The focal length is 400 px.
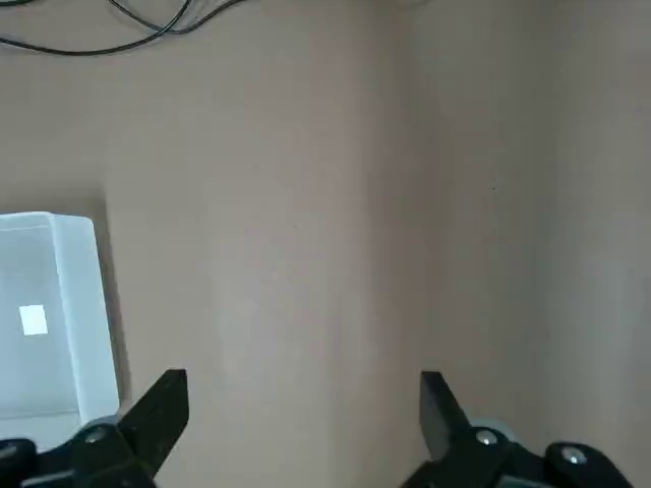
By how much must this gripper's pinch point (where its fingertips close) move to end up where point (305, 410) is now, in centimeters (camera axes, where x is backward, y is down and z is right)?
(-46.1, 20.1, -2.6)

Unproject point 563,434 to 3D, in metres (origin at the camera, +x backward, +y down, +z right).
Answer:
(-0.617, 0.292, 0.372)

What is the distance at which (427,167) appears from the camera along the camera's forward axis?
583 mm

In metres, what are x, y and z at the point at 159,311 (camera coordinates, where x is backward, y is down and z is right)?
(-0.604, 0.095, -0.258)

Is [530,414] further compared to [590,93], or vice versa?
[530,414]

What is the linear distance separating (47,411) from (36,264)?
230mm

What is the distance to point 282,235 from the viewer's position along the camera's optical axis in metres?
0.593

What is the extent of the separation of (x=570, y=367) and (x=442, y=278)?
246 millimetres

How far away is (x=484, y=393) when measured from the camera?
2.012ft

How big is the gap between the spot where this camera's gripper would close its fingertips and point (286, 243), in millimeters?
446

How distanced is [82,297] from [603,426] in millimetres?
802

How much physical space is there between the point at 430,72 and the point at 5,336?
753 mm

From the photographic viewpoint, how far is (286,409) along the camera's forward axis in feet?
2.026

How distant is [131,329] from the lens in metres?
0.607

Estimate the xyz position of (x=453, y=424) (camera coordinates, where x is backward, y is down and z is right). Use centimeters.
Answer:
(-10.5, 4.7, 3.4)

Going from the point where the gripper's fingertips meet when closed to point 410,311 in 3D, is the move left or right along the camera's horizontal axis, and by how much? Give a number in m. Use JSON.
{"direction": "right", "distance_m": 0.135}

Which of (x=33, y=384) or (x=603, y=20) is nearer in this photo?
(x=603, y=20)

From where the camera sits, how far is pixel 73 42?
1.866 ft

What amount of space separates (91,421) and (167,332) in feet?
0.488

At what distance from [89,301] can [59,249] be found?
0.313 feet

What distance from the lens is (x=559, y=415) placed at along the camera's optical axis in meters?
0.614

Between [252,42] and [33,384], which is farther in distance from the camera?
[33,384]

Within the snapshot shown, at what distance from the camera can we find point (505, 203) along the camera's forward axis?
23.11 inches

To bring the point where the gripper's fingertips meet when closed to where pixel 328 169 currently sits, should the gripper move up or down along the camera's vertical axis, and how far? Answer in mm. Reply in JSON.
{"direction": "up", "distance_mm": 170}

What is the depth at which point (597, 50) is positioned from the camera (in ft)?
1.863
